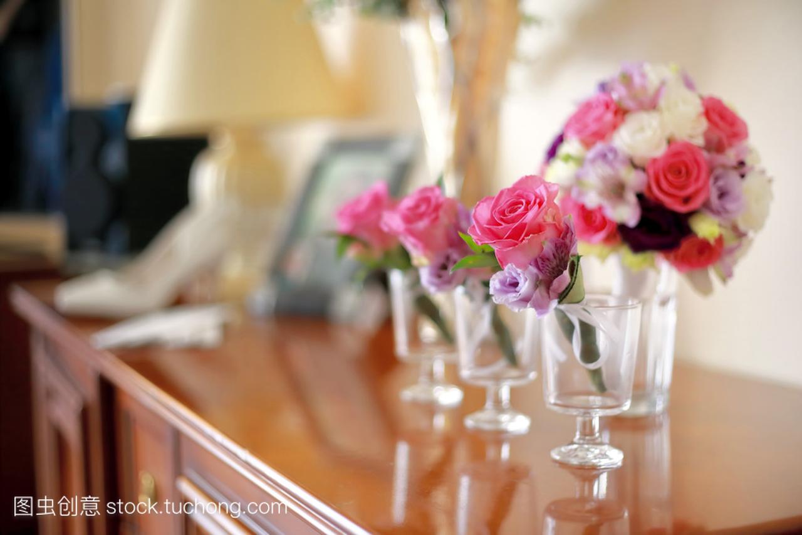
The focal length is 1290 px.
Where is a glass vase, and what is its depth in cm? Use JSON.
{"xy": [589, 371], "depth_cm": 99.9}
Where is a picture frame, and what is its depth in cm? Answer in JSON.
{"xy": [315, 225], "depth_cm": 186.1}
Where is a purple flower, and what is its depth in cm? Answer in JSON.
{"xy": [537, 276], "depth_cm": 93.3}
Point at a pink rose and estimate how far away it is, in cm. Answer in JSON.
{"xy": [518, 221], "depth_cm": 92.1}
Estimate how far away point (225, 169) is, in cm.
208.2
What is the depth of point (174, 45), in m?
1.923
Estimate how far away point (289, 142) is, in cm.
235.8
